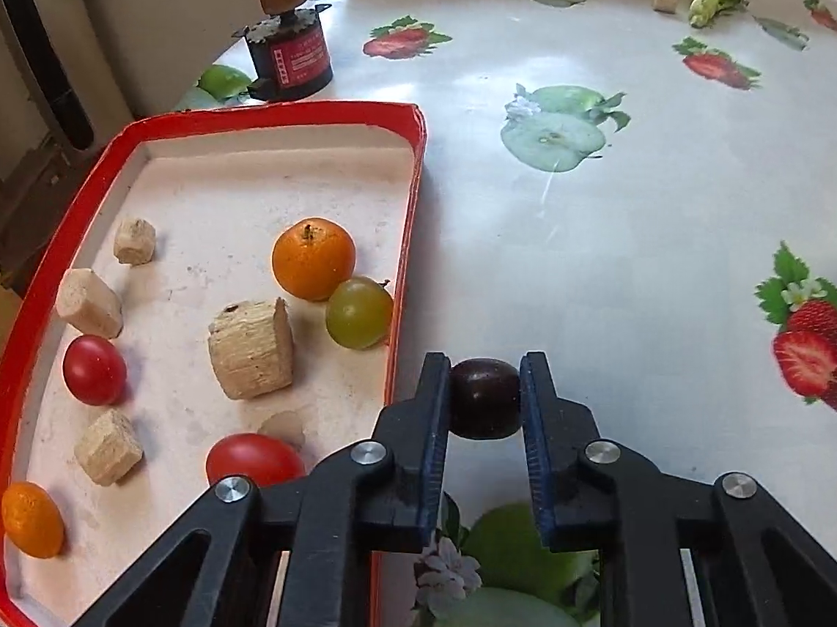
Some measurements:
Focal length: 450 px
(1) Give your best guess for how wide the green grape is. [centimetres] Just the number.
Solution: 2.5
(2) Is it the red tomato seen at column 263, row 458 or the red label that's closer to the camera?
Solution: red tomato
